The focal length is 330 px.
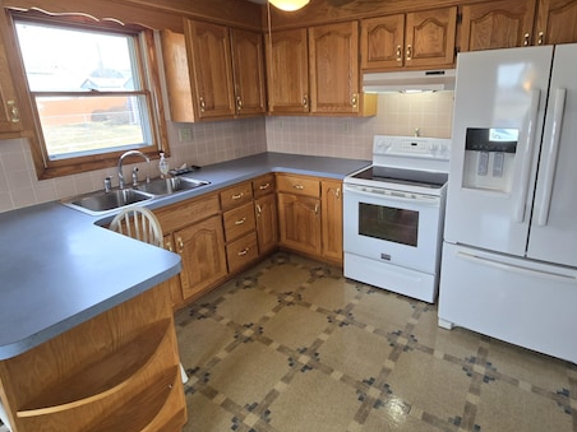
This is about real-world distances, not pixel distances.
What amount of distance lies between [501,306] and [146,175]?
266 cm

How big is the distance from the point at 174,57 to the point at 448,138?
228cm

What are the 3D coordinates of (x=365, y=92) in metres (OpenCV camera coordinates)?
(0.64, -1.02, 2.58)

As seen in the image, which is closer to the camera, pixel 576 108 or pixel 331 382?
pixel 576 108

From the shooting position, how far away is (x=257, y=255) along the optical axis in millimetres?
3099

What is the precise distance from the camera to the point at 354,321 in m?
2.36

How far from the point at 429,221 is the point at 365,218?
0.50 m

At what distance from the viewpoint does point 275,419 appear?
1.76 meters

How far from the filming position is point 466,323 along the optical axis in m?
2.11

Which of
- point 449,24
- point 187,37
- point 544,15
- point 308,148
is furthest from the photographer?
point 308,148

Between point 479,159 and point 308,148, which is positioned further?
point 308,148

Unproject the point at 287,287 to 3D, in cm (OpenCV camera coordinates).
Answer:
(2, 56, 280)

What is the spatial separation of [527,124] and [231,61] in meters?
2.34

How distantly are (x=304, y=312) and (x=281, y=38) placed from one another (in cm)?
238

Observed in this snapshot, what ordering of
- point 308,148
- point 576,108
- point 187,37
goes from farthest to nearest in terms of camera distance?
1. point 308,148
2. point 187,37
3. point 576,108

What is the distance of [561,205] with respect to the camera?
1593 mm

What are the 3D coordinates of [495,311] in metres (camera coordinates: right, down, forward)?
(1.27, 0.57, 1.97)

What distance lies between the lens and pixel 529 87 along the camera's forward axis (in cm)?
151

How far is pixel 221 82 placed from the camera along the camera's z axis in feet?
9.25

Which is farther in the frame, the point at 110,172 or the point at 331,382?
the point at 110,172

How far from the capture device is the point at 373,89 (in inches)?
94.0

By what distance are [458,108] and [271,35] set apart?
6.62 feet

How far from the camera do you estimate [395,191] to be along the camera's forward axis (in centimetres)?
230
